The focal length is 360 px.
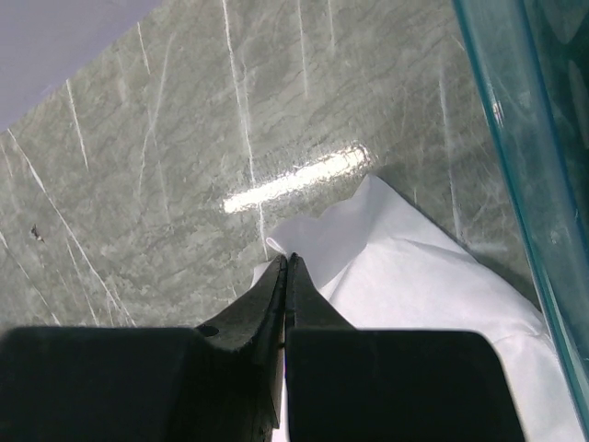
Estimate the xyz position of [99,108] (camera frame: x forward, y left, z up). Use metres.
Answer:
(0.260, 0.146, 0.080)

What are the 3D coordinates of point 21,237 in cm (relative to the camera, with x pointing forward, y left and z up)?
(34.4, 27.0, -1.7)

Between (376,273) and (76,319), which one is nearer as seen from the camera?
(376,273)

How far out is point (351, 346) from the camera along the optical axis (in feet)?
0.107

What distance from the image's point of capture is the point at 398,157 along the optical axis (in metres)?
0.189

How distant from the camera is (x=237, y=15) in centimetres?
20.1

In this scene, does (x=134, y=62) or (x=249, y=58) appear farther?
(x=134, y=62)

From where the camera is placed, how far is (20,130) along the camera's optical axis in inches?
11.83

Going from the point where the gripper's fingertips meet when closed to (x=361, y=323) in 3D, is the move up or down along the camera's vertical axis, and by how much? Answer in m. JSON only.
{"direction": "down", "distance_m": 0.047}

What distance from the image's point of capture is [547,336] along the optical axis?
0.185 m

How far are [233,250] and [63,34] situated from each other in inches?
6.79

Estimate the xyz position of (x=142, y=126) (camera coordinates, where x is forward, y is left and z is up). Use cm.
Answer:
(24.9, 11.1, 6.4)

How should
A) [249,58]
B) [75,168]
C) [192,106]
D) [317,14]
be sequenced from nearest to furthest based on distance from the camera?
[317,14], [249,58], [192,106], [75,168]

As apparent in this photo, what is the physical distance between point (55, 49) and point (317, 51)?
178 mm

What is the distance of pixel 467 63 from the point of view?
0.542 ft

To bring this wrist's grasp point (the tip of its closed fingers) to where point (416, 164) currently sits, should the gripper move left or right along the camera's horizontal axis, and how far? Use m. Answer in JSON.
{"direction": "right", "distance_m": 0.065}

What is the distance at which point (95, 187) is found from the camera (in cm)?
28.5

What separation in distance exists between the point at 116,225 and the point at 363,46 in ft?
0.749

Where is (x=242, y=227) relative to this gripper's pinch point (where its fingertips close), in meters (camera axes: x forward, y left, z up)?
(0.091, 0.034, 0.013)

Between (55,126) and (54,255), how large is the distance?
123 millimetres

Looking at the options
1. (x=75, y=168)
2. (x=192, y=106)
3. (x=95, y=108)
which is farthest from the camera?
(x=75, y=168)

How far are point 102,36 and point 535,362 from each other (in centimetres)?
32.9

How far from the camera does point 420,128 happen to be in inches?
7.13

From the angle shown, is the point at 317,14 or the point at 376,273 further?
the point at 376,273

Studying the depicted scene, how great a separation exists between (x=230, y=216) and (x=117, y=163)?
0.102 meters

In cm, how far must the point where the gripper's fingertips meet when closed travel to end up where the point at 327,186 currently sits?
7.3

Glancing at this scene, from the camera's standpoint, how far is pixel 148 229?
0.275 meters
